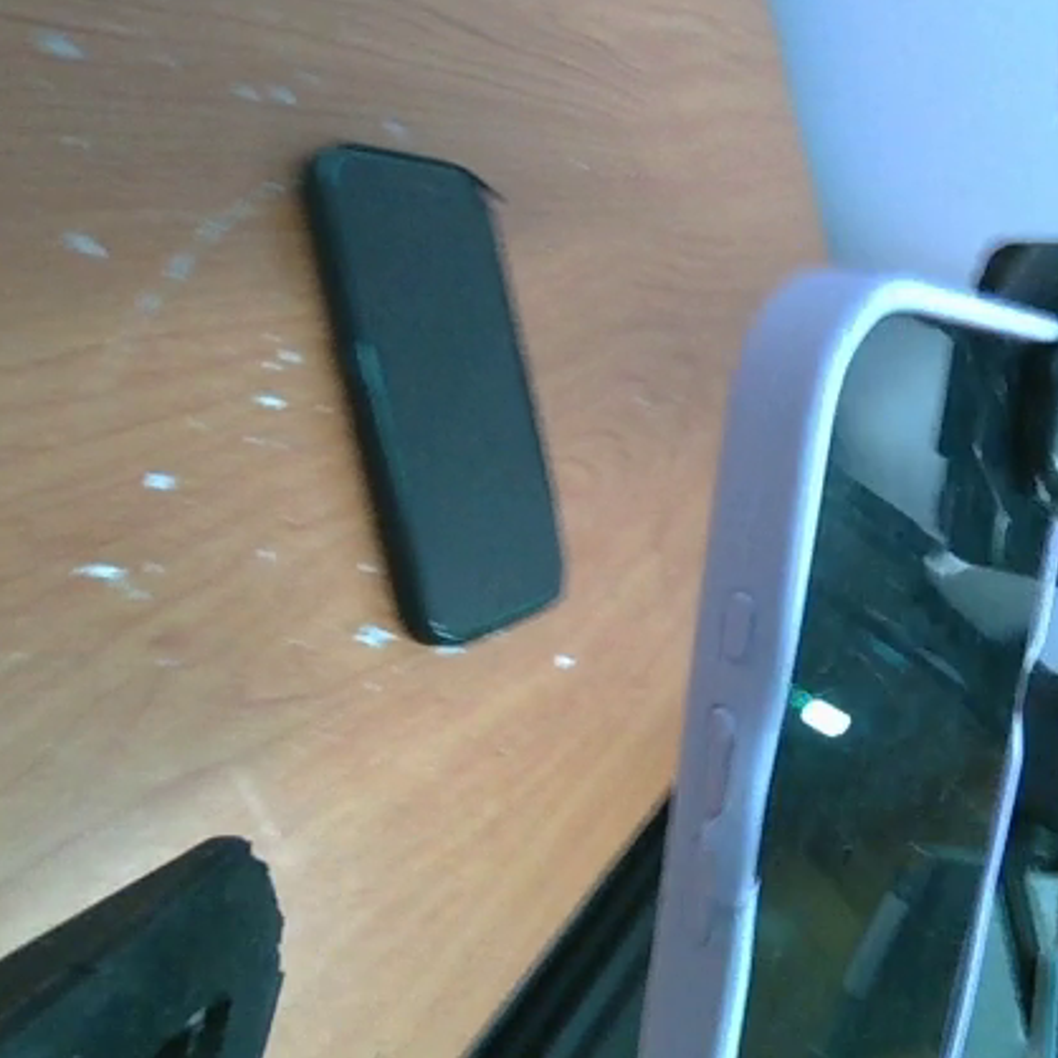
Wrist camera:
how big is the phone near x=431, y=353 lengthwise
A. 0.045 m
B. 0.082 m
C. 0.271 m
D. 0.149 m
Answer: D.
